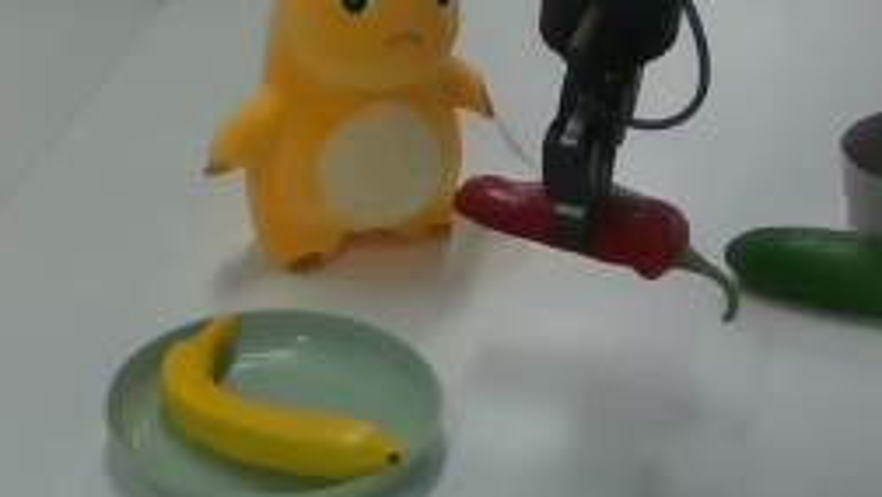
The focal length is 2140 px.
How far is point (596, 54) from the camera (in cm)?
112.8
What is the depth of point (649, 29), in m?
1.118
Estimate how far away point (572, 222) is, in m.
1.214
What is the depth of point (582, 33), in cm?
112.4
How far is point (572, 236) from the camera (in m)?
1.221
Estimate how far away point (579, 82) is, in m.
1.143
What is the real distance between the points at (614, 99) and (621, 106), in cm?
0.5
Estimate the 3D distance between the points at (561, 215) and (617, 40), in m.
0.124
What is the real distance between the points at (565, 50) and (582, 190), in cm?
7.8
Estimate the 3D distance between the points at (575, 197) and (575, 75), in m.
0.072
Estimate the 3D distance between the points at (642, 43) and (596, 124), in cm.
5.4
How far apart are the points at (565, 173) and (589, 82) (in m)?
0.050
